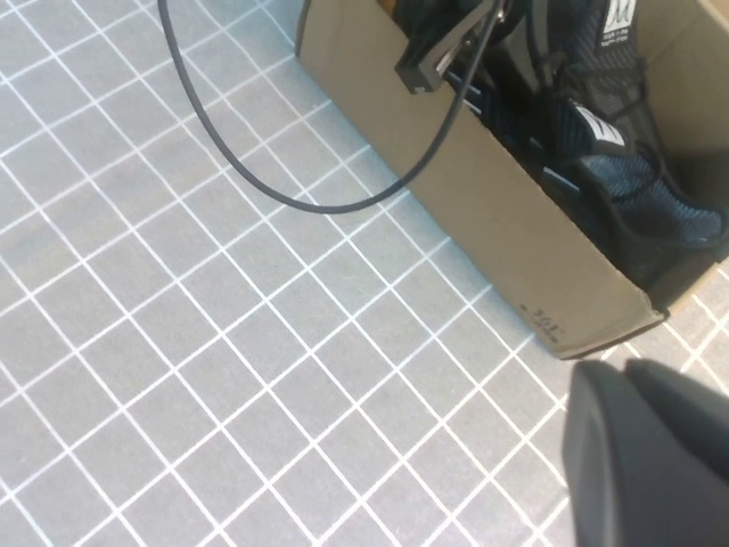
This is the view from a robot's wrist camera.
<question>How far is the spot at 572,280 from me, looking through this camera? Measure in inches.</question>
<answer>17.2 inches from the camera.</answer>
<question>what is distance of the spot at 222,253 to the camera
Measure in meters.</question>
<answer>The spot at 222,253 sits about 0.485 meters away.</answer>
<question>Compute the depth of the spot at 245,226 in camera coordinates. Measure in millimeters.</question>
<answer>Looks like 495 millimeters.</answer>
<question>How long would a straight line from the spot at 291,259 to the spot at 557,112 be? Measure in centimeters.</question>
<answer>Approximately 20.5 centimeters.</answer>
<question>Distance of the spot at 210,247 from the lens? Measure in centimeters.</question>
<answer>About 48.4 centimeters.</answer>
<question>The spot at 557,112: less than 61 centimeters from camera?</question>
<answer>yes</answer>
